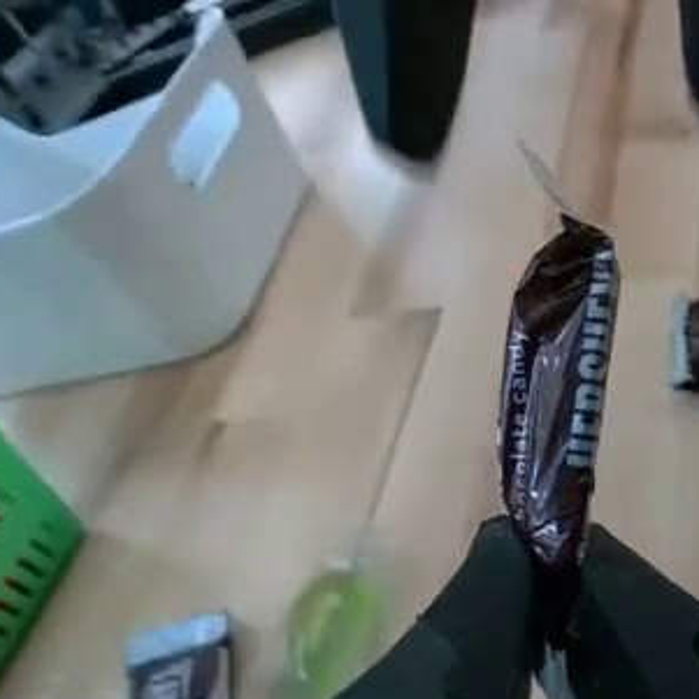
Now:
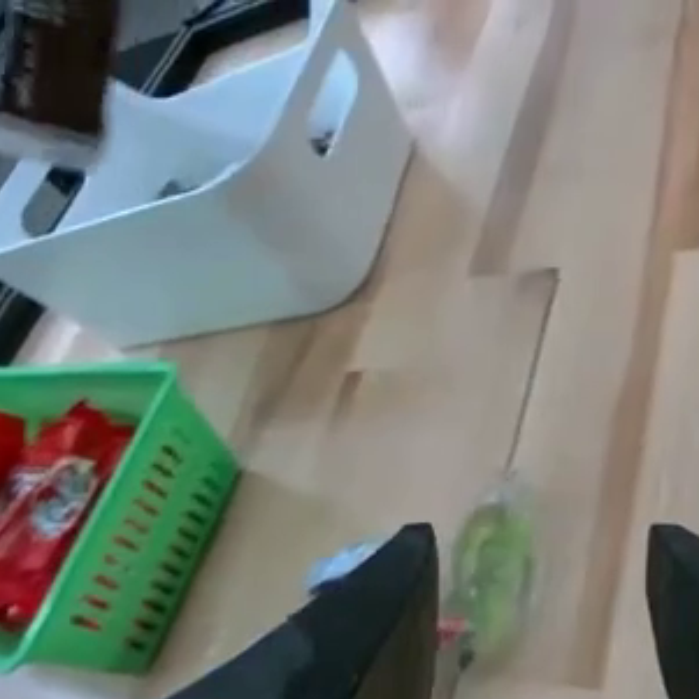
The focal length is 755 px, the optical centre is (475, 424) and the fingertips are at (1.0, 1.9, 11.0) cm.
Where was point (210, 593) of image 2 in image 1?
[25, 676]
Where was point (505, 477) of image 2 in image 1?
[363, 536]
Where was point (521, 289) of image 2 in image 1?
[399, 330]
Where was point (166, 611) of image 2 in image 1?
out of view
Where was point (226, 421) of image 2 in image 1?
[76, 477]
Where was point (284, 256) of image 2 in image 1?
[141, 295]
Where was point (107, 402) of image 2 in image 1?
out of view
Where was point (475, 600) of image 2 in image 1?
[308, 682]
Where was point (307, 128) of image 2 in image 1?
[170, 157]
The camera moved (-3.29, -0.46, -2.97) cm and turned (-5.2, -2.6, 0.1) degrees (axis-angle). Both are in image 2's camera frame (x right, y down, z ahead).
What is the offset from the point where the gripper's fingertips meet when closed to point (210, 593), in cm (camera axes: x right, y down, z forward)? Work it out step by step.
Same point in image 1: (25, 676)
Lens distortion: small
Corrected for the turn = (25, 676) rotated by (5.2, 2.6, -0.1) degrees = (81, 597)
Disparity in x = 81 - 210 = -129 px
Pixels from centre = 81 - 475 = -394 px
Depth = (focal length · move right - pixels from centre · move ahead) / disparity = (755 · (-3.29) - (-394) · (-2.97)) / (-129) = (-2483.95 - 1170.18) / (-129) = -3654.13 / (-129) = 28.3 cm
Right of the camera = (x - centre x) · depth / focal length = (210 - 475) · 28.3 / 755 = -9.9 cm
Down from the camera = (y - centre y) · depth / focal length = (593 - 424) · 28.3 / 755 = 6.3 cm
From the fingertips = (right, down, depth) - fingertips = (-9.9, 6.3, 28.3) - (1.0, 1.9, 11.0) = (-10.9, 4.4, 17.3) cm
Between the fingers? no
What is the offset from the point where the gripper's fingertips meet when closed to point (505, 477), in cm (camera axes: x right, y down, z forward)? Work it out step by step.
Same point in image 1: (363, 536)
Lens distortion: small
Corrected for the turn = (363, 536) rotated by (5.2, 2.6, -0.1) degrees = (399, 466)
Disparity in x = 399 - 505 = -106 px
Pixels from centre = 399 - 475 = -76 px
Depth = (focal length · move right - pixels from centre · move ahead) / disparity = (755 · (-3.29) - (-76) · (-2.97)) / (-106) = (-2483.95 - 225.72) / (-106) = -2709.67 / (-106) = 25.6 cm
Right of the camera = (x - centre x) · depth / focal length = (505 - 475) · 25.6 / 755 = 1.0 cm
Down from the camera = (y - centre y) · depth / focal length = (477 - 424) · 25.6 / 755 = 1.8 cm
From the fingertips = (right, down, depth) - fingertips = (1.0, 1.8, 25.6) - (1.0, 1.9, 11.0) = (0.0, -0.1, 14.6) cm
Between the fingers? no
